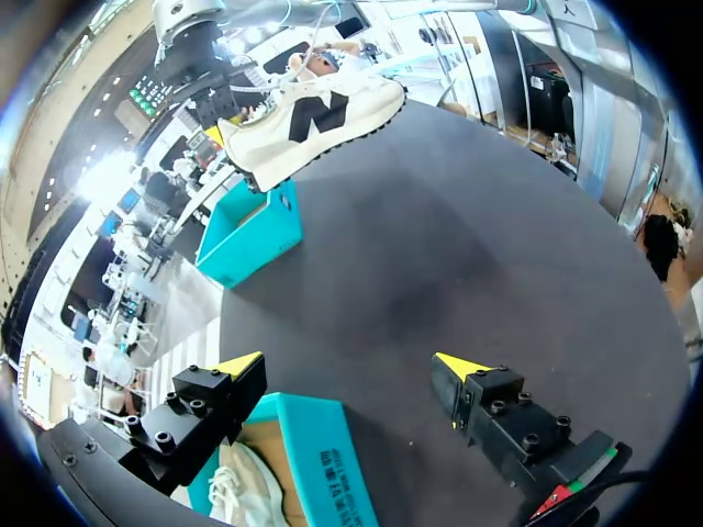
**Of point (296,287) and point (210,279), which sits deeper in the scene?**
Point (210,279)

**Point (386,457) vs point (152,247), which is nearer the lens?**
Point (386,457)

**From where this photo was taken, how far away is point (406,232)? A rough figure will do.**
18 in

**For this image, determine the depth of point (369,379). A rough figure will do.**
13 in

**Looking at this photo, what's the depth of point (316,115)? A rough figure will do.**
10 in

